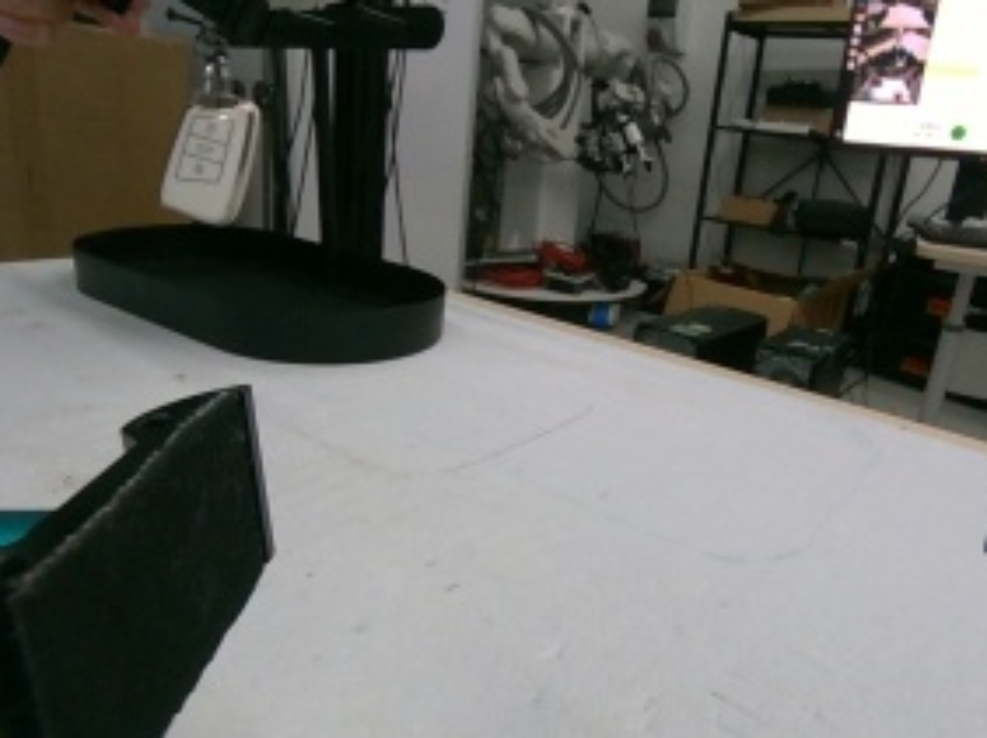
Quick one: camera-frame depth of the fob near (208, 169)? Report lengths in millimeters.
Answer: ~389 mm
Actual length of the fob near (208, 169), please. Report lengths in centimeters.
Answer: ~6.2 cm
